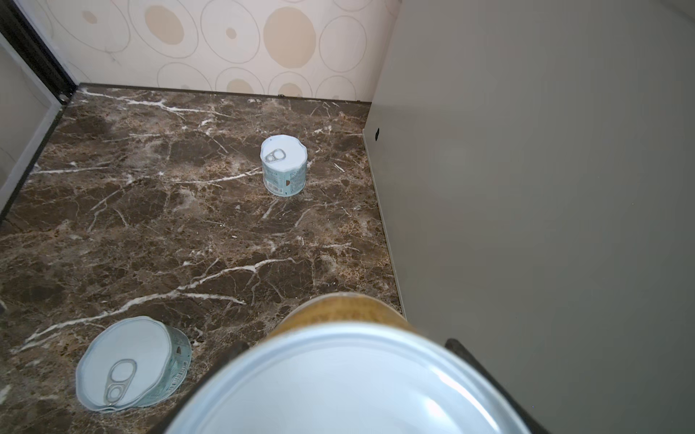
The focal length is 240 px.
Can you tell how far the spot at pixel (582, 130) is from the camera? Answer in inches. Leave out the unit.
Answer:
5.4
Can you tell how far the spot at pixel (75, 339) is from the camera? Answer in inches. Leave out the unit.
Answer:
11.0
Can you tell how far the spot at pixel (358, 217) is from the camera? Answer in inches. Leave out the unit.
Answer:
17.0
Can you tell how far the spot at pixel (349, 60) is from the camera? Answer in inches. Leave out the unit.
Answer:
21.7
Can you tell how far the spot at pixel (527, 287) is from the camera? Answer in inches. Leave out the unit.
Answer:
6.8
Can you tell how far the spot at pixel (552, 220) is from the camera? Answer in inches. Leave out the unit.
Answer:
6.1
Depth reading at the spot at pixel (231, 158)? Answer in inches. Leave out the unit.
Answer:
17.4
